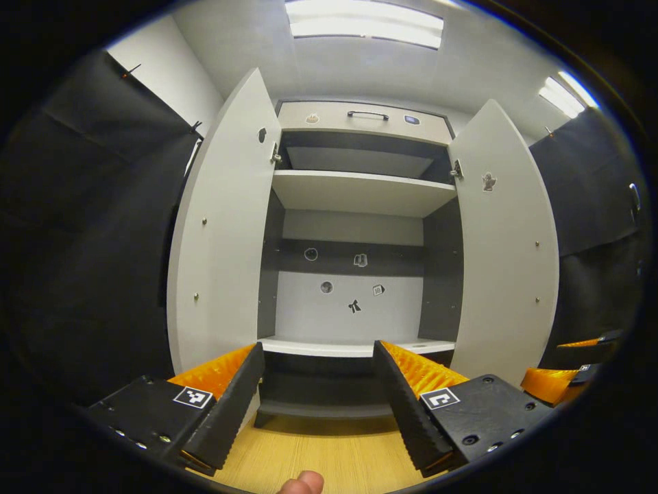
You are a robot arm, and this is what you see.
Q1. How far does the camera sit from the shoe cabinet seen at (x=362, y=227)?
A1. The depth is 68.9 centimetres.

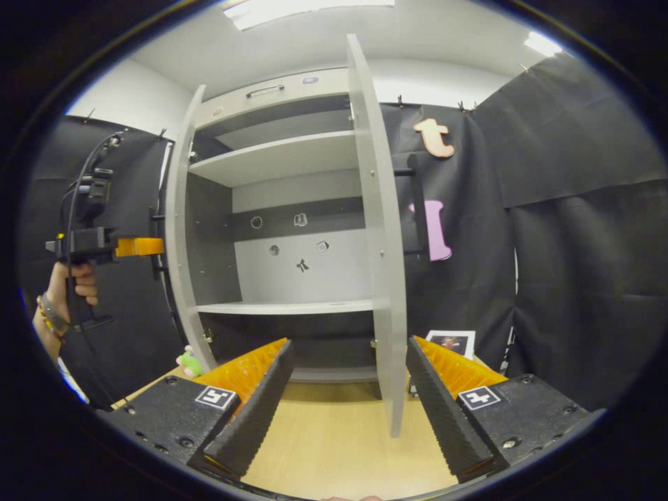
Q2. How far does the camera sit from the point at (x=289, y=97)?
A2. The depth is 45.1 centimetres.

